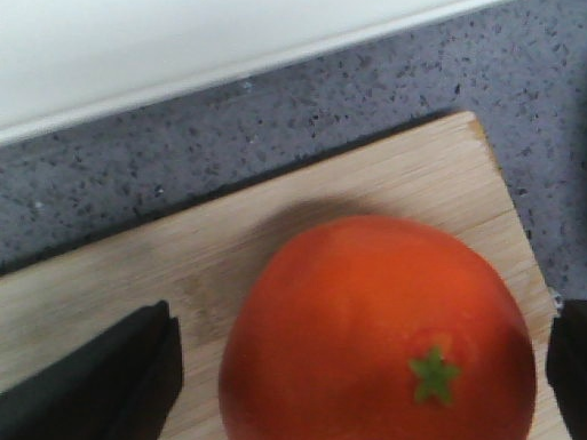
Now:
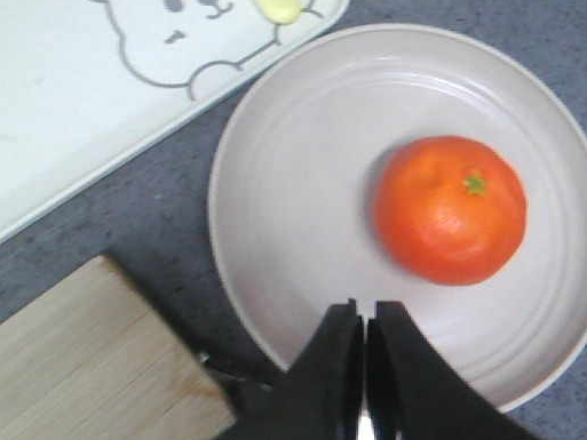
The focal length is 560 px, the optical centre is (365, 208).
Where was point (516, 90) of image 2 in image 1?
out of view
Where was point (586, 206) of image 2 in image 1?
out of view
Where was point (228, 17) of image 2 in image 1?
out of view
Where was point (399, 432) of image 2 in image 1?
on the gripper
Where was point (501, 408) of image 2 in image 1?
out of view
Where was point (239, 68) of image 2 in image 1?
out of view
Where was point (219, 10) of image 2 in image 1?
out of view
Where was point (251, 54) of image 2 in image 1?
out of view
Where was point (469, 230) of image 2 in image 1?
out of view
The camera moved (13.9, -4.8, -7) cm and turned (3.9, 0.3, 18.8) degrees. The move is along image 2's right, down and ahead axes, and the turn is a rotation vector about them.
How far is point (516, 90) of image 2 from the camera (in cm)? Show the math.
Same point in image 1: out of view, so can't triangulate
Estimated depth ≈ 29.9 cm
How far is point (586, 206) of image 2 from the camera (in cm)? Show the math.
Same point in image 1: out of view, so can't triangulate
Estimated depth ≈ 29.2 cm
